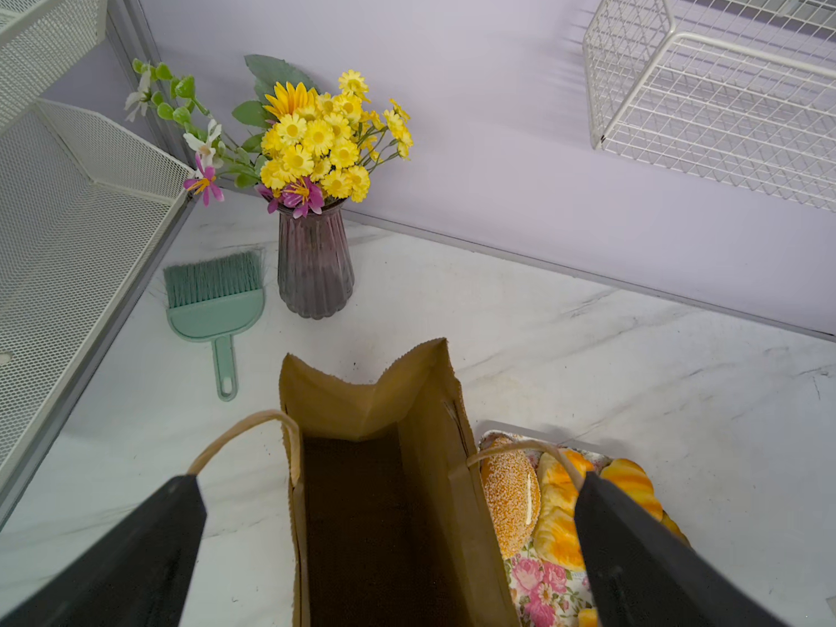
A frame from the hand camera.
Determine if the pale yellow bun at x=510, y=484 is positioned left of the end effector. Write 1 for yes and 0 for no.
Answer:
0
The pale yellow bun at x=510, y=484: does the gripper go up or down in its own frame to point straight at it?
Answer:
down
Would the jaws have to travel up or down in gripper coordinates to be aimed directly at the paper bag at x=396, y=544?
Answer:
down
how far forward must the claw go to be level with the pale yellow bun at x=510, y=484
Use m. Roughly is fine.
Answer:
0.21 m
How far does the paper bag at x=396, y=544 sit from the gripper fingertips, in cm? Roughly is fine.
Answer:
37 cm
